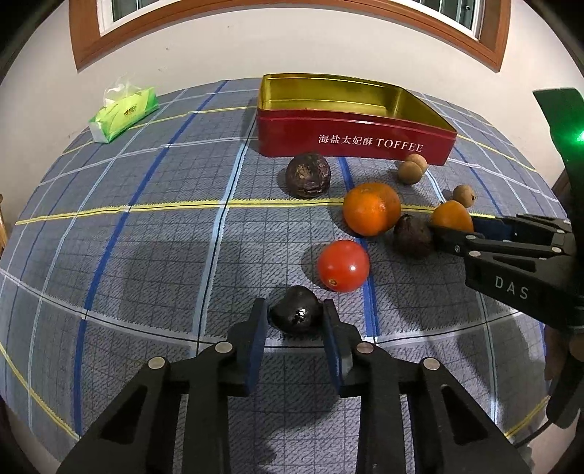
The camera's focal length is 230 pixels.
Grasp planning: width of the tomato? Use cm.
Around 3.2 centimeters
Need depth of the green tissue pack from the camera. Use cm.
Around 27.1 centimeters
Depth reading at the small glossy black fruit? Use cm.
Around 11.0 centimeters
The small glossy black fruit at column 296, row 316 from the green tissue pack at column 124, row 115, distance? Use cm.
Around 44.8 centimeters
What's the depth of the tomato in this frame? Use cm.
Around 12.1 centimeters
